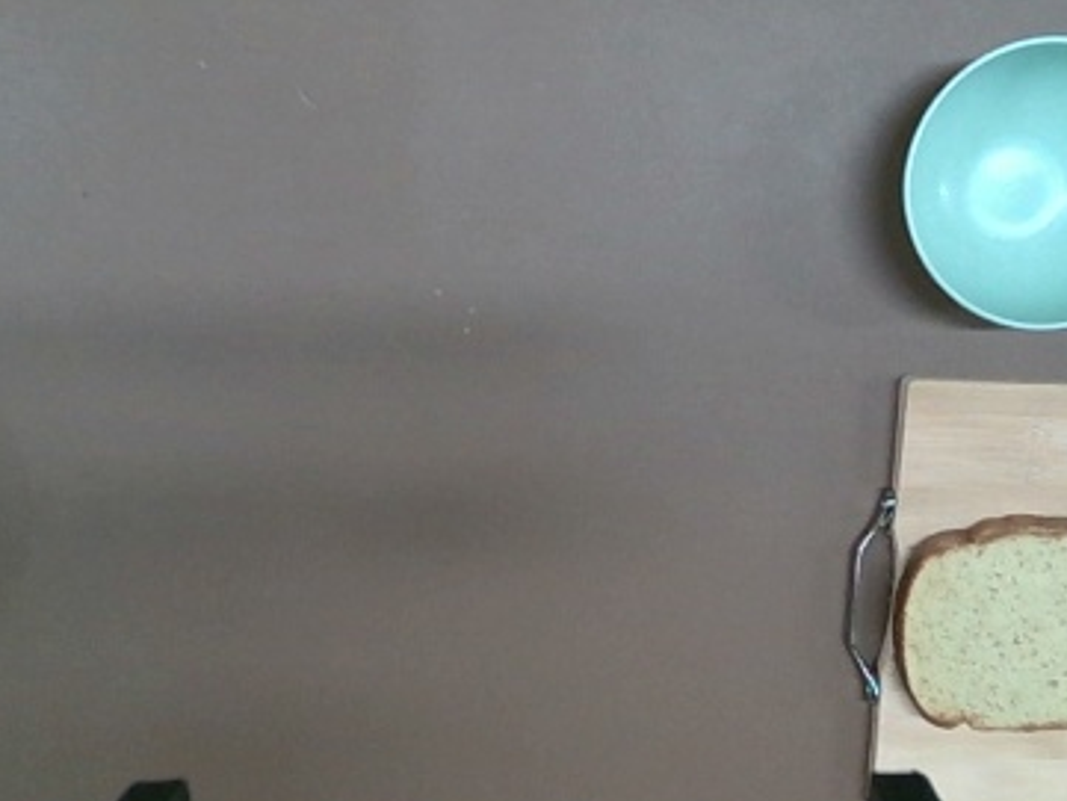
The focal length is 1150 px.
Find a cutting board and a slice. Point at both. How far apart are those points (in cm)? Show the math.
Cutting board: at (988, 447), depth ~ 58.5 cm
Slice: at (1033, 622), depth ~ 58.0 cm
Difference across the image ~ 9.1 cm
Depth difference = 58.5 - 58.0 = 0.5 cm
Straight-line distance = sqrt(difference across the image**2 + depth difference**2) = sqrt(9.1**2 + 0.5**2) = 9.1 cm
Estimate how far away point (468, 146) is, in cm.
57.5
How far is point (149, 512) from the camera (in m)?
0.61
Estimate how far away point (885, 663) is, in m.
0.60
